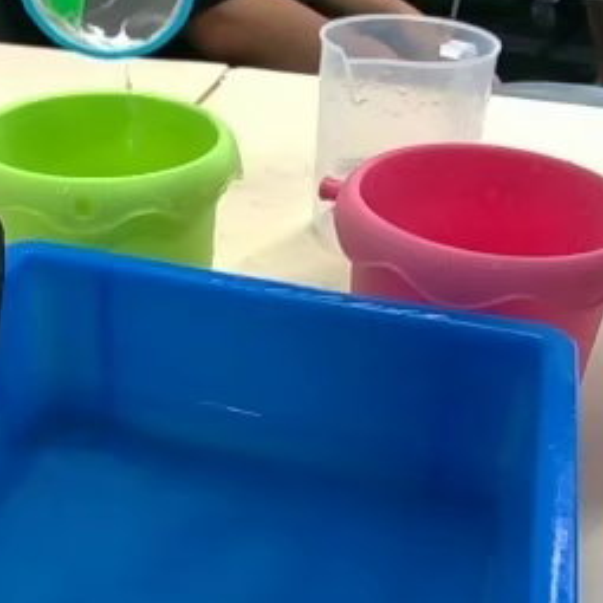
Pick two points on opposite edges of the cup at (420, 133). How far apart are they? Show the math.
True span ≈ 7.4 cm
Edge pixels: (317, 128), (477, 136)
Span in the image = √((477 − 317)² + (136 − 128)²) = 160 px
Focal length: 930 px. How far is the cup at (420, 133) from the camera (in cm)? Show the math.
Distance from the camera = focal length × true span ÷ span in the image = 930 × 7.4 ÷ 160 = 43.0 cm
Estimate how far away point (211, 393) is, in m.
0.312
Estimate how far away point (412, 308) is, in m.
0.285
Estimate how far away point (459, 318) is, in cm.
28.2
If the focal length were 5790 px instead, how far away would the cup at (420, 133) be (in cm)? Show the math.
Distance from the camera = focal length × true span ÷ span in the image = 5790 × 7.4 ÷ 160 = 267.8 cm
